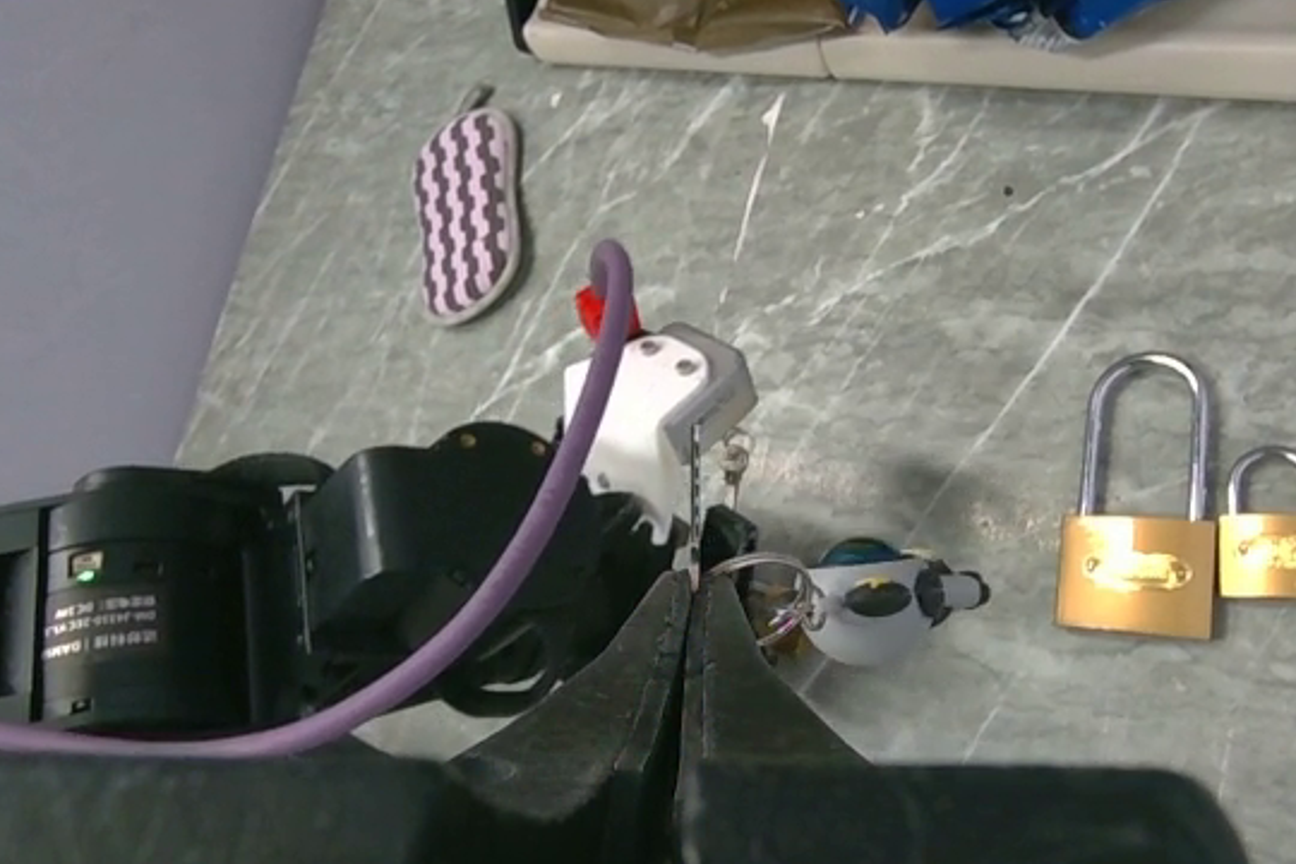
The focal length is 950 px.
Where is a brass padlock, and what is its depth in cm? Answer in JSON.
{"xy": [1138, 577], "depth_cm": 36.0}
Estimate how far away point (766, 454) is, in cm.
47.9
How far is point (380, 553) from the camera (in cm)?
22.9
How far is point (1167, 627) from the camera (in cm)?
35.2
